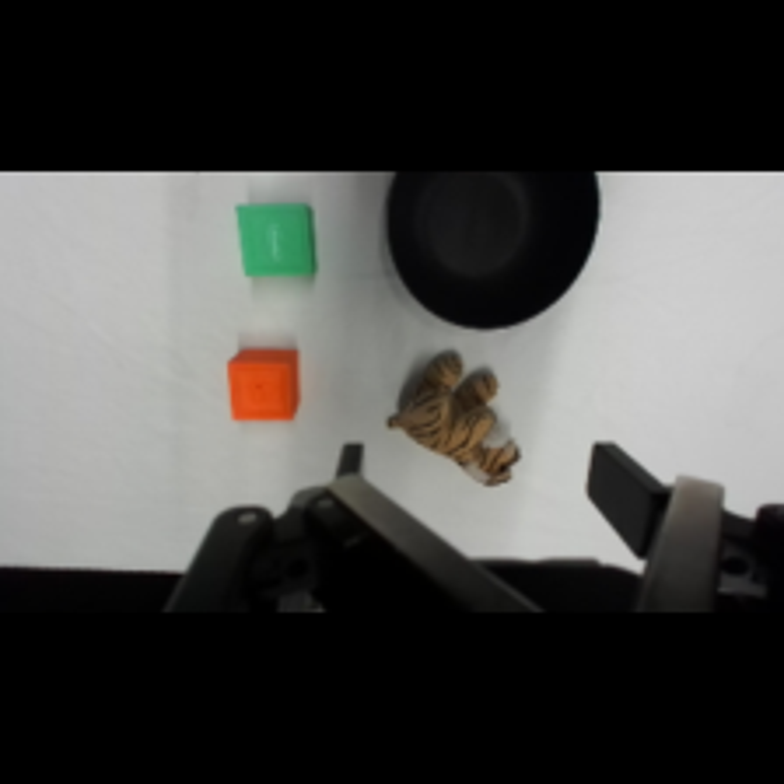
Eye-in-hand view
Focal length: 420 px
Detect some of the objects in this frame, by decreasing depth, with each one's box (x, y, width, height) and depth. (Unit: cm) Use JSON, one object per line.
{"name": "black bowl", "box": [388, 172, 214, 157], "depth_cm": 40.7}
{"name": "striped tiger plush toy", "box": [388, 354, 134, 132], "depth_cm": 40.2}
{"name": "orange block", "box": [228, 350, 73, 70], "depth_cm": 38.0}
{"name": "green block", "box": [238, 203, 77, 73], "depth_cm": 34.3}

